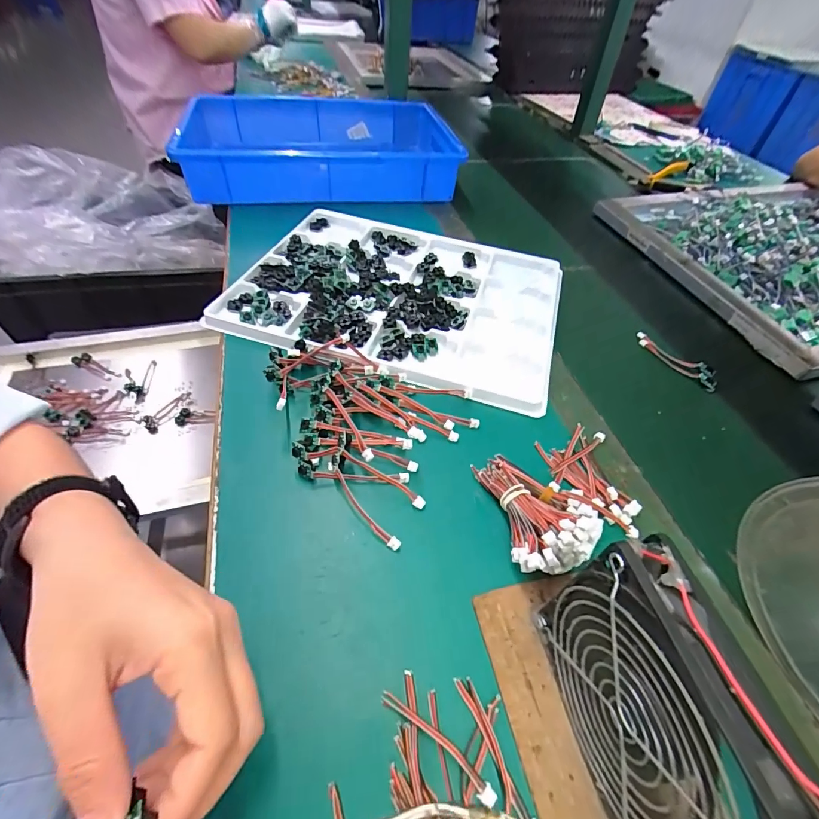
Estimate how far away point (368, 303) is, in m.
0.47
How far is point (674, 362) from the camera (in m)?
0.45
